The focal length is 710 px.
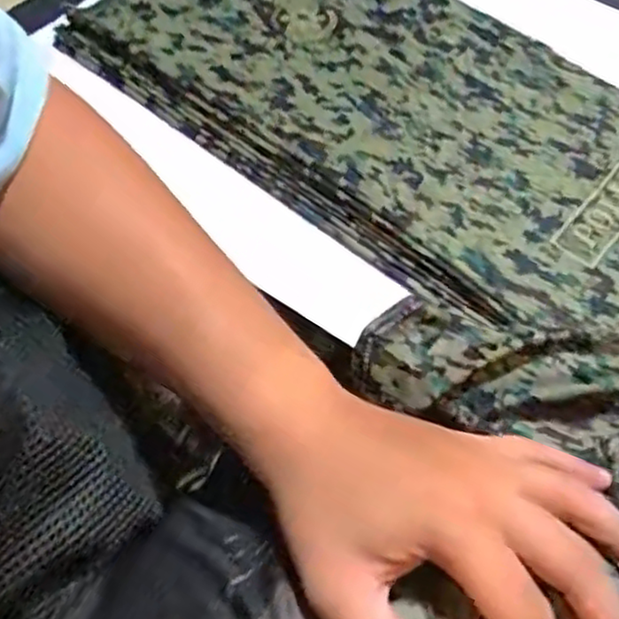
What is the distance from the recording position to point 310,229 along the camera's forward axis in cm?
49.4

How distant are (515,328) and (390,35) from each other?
30.7 centimetres

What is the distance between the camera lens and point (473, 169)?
511 mm

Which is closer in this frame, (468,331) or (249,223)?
(468,331)

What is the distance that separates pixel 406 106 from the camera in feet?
1.786

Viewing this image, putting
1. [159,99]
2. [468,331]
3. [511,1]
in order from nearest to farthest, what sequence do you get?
[468,331] → [159,99] → [511,1]

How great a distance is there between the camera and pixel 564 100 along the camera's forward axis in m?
0.545

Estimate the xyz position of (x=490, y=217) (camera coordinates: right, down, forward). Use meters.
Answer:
(0.126, -0.064, 0.484)

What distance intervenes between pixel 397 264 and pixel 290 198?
3.72 inches

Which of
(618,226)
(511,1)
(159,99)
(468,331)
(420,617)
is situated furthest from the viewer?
(511,1)

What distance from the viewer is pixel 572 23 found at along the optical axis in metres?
0.673

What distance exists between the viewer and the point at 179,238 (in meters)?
0.345

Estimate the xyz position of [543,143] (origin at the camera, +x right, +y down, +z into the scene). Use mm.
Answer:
(176, -125, 521)

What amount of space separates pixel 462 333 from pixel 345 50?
0.290m

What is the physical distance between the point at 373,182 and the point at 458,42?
0.587 feet

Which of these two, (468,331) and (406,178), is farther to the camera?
(406,178)

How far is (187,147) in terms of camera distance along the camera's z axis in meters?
0.537

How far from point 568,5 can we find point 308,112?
31.0cm

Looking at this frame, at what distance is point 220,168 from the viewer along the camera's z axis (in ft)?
1.725

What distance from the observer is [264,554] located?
0.971 ft

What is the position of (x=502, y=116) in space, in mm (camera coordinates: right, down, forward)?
(150, -150, 539)

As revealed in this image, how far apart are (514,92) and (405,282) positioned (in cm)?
20.8
